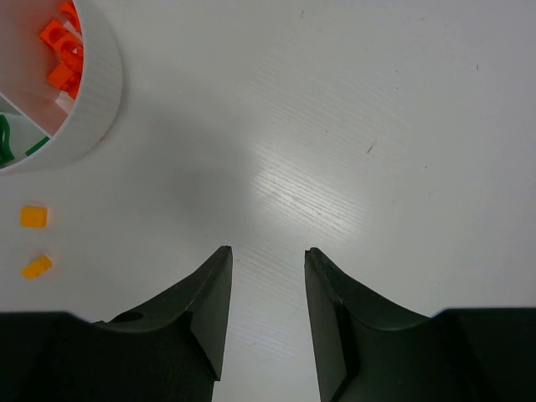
> What is the depth value of the small block at pixel (34,217)?
[A] 13cm
[B] 27cm
[C] 6cm
[B]
